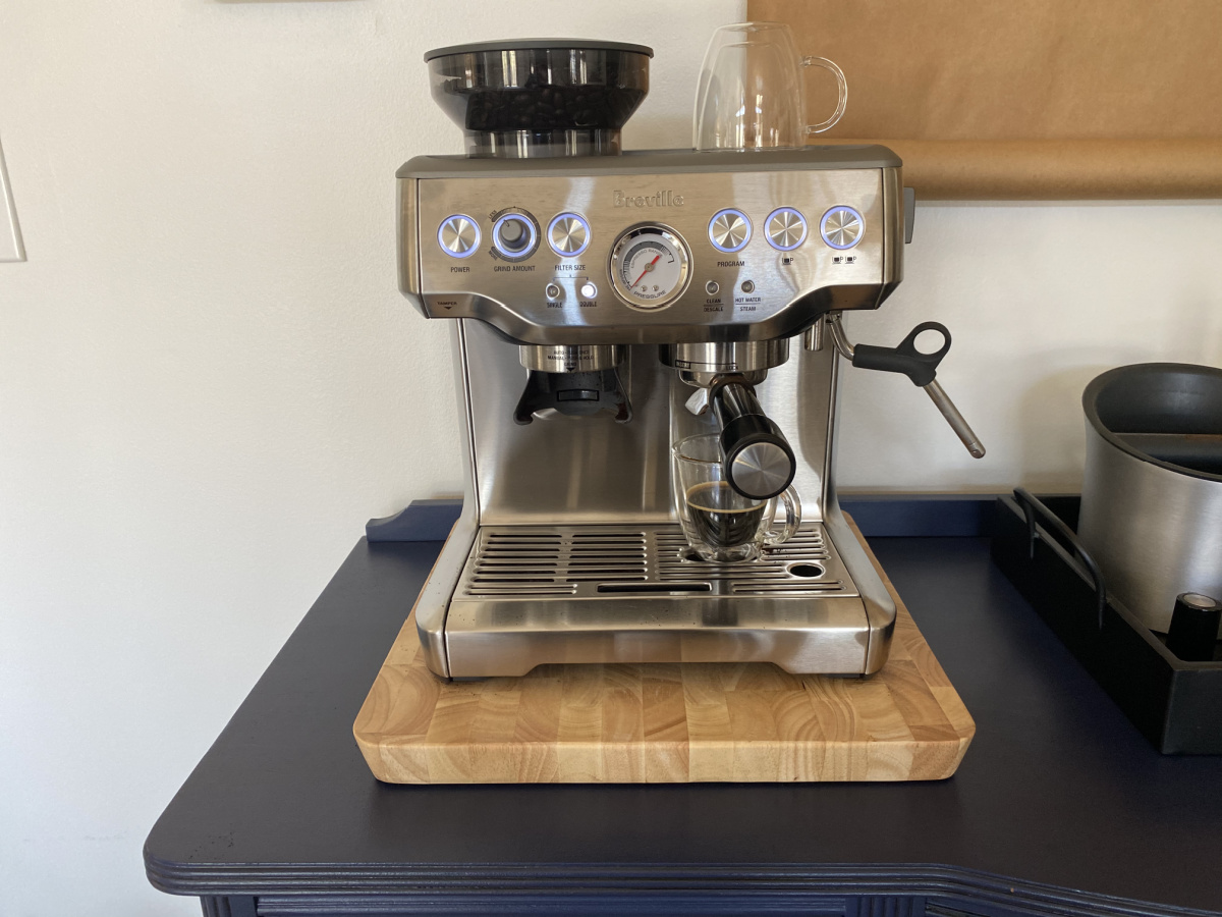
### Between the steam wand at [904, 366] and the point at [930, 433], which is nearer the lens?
steam wand at [904, 366]

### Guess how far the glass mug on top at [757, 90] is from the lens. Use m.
0.893

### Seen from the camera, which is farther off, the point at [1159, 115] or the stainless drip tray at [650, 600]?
point at [1159, 115]

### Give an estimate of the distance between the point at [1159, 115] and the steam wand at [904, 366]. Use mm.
410

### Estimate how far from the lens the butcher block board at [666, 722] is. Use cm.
81.4

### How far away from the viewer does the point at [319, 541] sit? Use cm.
120.3

